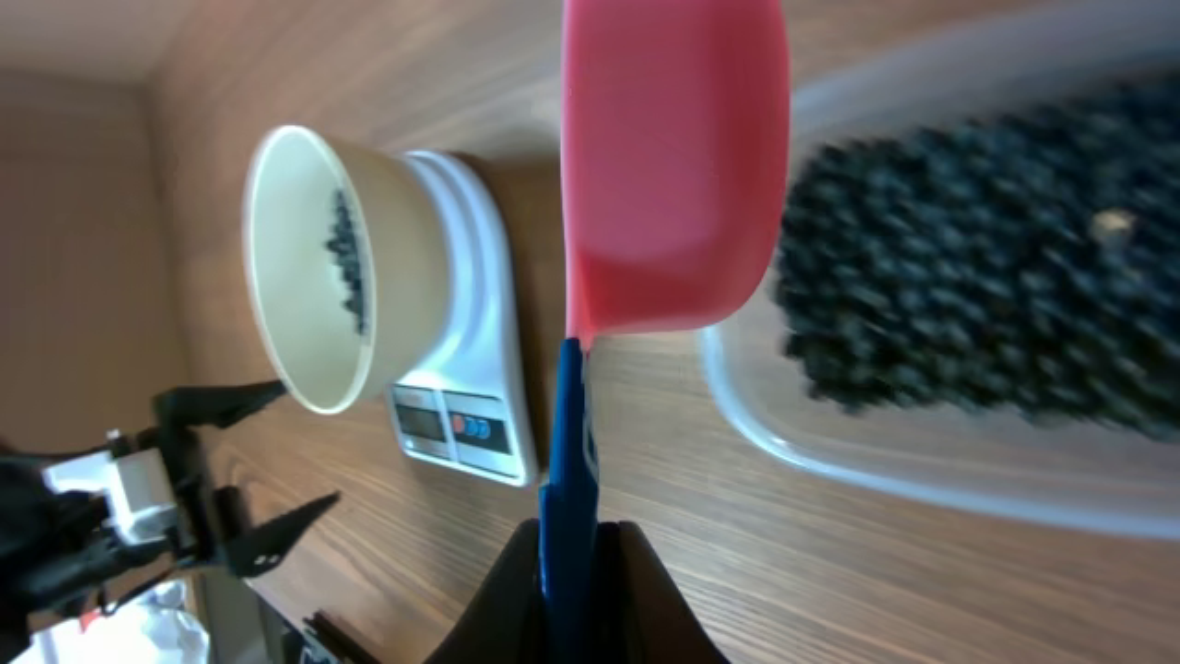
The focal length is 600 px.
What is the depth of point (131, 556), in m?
0.399
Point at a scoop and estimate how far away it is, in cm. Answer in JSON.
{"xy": [673, 63], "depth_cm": 10.3}
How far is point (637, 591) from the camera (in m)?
0.069
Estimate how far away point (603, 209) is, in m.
0.108
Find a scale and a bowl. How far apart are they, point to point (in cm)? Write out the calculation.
Scale: at (456, 403), depth ≈ 40.5 cm
Bowl: at (338, 358), depth ≈ 41.0 cm
Gap in the image plane ≈ 8.8 cm
Depth gap = 41.0 − 40.5 = 0.5 cm
Total distance = √(gap in the image plane² + depth gap²) = √(8.8² + 0.5²) = 8.8 cm
